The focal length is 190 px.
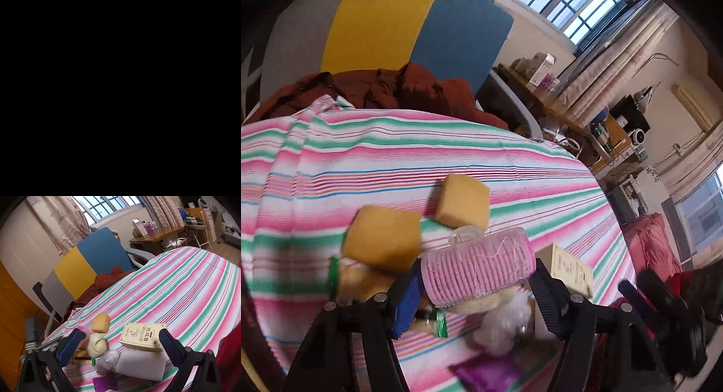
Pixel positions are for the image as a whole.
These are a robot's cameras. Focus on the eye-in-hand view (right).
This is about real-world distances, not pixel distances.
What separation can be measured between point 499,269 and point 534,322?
0.135m

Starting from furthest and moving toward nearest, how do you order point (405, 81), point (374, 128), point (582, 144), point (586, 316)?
point (582, 144) > point (405, 81) > point (374, 128) > point (586, 316)

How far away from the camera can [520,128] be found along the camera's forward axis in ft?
2.033

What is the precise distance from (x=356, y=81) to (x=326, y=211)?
0.519 meters

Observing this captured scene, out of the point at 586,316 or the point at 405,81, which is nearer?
the point at 586,316

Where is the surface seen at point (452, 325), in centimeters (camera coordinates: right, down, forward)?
(-2.6, 11.4, 15.6)

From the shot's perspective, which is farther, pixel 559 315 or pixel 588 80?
pixel 588 80

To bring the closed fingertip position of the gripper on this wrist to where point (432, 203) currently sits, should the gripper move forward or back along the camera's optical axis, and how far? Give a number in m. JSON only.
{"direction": "forward", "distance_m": 0.085}

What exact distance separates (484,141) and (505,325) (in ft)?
0.978

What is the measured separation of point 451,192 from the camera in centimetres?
20.2

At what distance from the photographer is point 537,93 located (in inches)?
31.77

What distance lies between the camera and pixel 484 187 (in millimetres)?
226

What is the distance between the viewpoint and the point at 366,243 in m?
0.135

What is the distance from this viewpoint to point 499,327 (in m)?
0.145

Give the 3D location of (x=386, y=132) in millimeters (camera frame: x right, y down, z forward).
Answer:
(-134, -111, 229)

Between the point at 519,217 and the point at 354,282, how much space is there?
23.3cm

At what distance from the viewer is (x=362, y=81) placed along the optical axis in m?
0.404

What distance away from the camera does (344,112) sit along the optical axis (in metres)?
0.208

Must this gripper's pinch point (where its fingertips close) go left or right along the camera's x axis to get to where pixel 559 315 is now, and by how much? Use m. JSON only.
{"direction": "right", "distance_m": 0.035}

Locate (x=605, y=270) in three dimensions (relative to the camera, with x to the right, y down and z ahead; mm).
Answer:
(292, 140, 337)

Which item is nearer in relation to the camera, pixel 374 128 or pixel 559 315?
pixel 559 315

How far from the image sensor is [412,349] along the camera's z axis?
0.125 metres

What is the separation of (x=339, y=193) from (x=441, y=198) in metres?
0.117

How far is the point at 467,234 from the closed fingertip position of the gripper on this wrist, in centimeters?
2.0

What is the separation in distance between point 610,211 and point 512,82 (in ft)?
2.672

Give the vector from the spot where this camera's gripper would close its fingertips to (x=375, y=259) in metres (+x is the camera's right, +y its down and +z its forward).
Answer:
(-0.086, 0.008, 0.004)

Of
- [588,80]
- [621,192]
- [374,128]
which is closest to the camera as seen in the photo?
[374,128]
